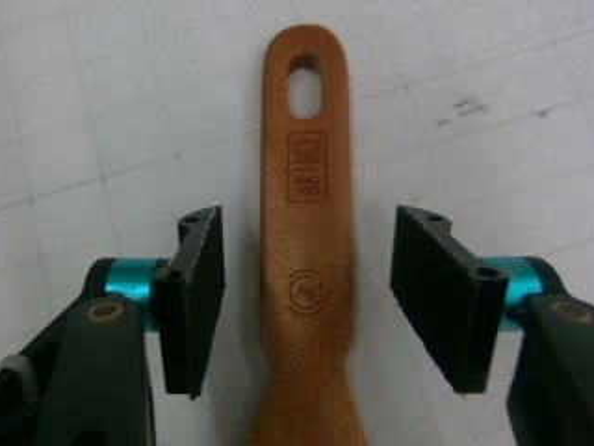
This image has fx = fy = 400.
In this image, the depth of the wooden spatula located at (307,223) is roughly 10.8 cm.
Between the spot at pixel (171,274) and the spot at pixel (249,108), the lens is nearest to the spot at pixel (171,274).
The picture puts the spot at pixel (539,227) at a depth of 11.7 cm.
